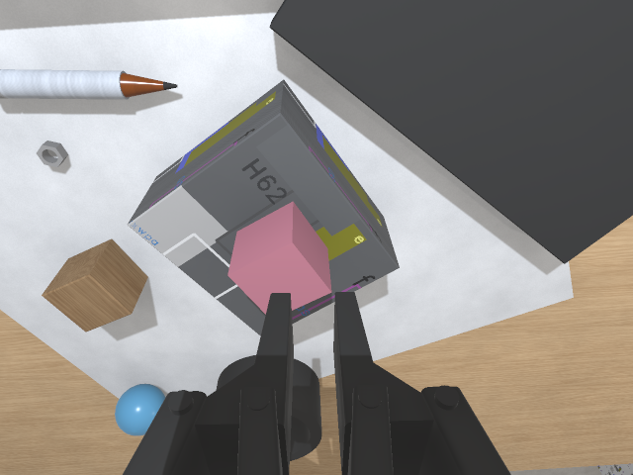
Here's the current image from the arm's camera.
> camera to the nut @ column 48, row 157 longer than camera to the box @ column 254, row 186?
Yes.
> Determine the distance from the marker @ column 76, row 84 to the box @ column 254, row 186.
10.7 cm.
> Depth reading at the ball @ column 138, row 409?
34.7 cm.
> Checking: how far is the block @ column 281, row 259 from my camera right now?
18.4 cm.
